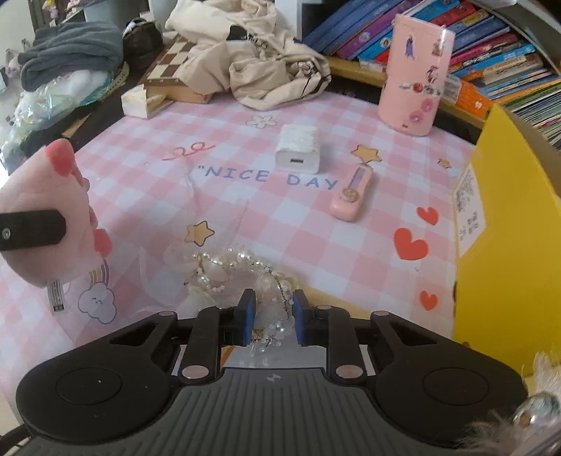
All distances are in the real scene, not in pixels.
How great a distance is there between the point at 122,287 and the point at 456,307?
263 mm

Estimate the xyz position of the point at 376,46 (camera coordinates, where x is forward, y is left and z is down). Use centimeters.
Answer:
(35.3, -18.8, -33.7)

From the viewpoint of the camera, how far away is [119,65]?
352mm

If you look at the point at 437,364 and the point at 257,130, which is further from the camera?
the point at 257,130

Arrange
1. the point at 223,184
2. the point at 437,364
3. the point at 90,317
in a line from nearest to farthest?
the point at 437,364
the point at 90,317
the point at 223,184

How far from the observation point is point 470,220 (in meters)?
0.177

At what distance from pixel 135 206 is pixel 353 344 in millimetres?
238

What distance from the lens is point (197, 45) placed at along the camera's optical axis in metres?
0.314

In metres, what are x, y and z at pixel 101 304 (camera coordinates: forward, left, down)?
(0.172, 0.136, 0.057)

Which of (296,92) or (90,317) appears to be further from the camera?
(296,92)

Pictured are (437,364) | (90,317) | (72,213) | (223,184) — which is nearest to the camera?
(437,364)

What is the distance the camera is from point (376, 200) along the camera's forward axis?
232 millimetres

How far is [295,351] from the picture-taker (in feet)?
0.473

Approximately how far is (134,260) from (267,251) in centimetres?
11.2

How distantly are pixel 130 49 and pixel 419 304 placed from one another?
0.590 metres

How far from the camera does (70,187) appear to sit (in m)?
0.109

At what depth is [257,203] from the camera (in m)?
0.231

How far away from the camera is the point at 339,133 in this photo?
0.303 m

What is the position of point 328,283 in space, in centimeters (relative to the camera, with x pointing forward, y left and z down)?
(18.3, -4.0, 3.6)

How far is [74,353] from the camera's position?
0.050 metres

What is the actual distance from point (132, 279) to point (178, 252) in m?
0.045

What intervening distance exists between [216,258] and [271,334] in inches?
2.12

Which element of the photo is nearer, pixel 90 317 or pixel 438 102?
pixel 90 317
